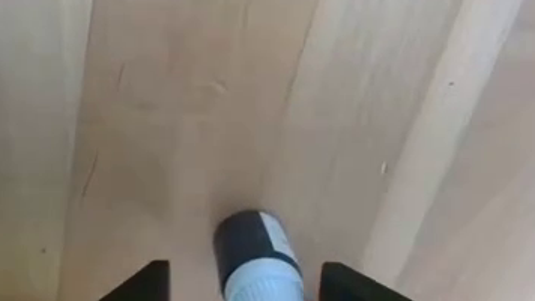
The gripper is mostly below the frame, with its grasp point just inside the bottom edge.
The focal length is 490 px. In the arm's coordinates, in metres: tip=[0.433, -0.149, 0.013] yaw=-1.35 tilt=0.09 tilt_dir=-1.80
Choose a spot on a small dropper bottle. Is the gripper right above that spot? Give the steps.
Small dropper bottle: pixel (263, 294)
Spot straight below the gripper: (252, 284)
Gap right in the picture ≈ 0.001 m
Gap up in the picture ≈ 0.004 m
Picture right, in the arm's axes = (cos(yaw), sin(yaw)) = (cos(-1.35), sin(-1.35)) = (0.219, -0.976)
Picture up, in the arm's axes = (-sin(yaw), cos(yaw)) = (0.976, 0.219)
Move = gap right × picture right + gap up × picture up = 0.001 × (0.219, -0.976) + 0.004 × (0.976, 0.219) = (0.004, 0.000) m
Goal = tip + move = (0.433, -0.149) + (0.004, 0.000) = (0.437, -0.149) m
Distance to move = √(0.004² + 0.000²) = 0.004 m
Lined up (within 0.02 m)? 0.004 < 0.02, so yes
